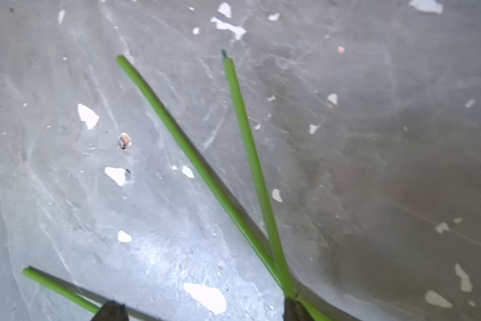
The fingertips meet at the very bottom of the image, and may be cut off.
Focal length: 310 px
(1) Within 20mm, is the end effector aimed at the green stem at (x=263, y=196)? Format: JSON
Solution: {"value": false}
